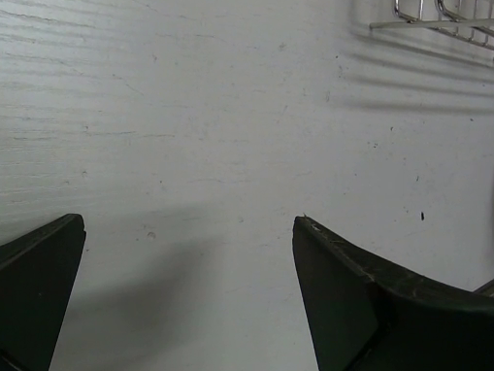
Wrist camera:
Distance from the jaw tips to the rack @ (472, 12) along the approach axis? 10in
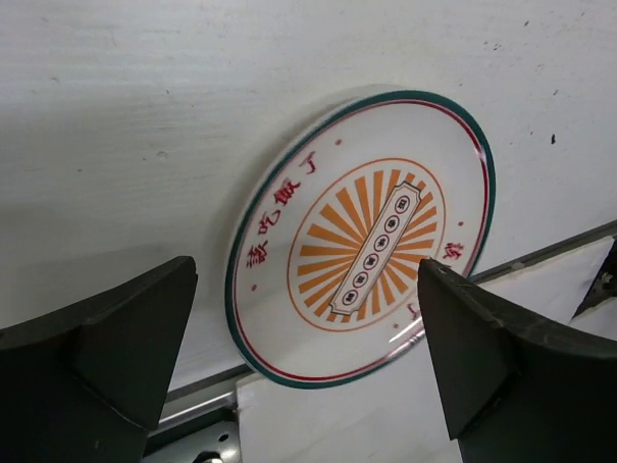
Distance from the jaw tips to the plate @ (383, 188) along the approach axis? 3in
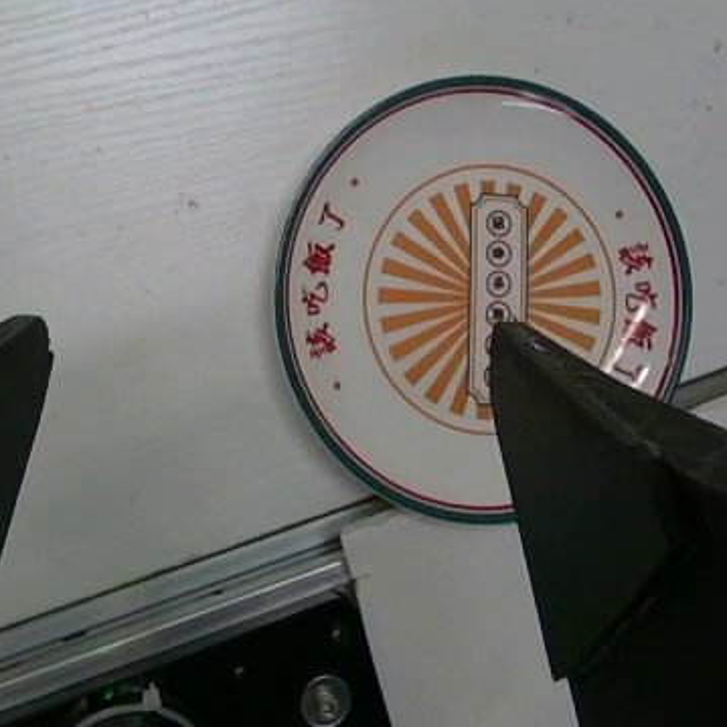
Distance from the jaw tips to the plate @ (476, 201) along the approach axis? 6in
